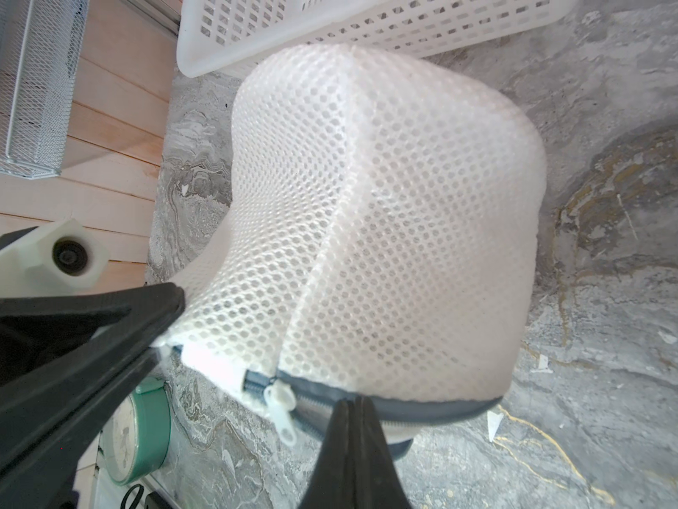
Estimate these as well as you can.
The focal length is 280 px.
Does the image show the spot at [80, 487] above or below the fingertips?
below
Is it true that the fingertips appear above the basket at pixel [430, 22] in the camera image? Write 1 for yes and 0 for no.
0
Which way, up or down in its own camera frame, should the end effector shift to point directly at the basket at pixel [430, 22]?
up
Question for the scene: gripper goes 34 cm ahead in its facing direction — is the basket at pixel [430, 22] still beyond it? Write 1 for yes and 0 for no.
0
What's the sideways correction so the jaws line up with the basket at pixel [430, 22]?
right by 4.8 cm
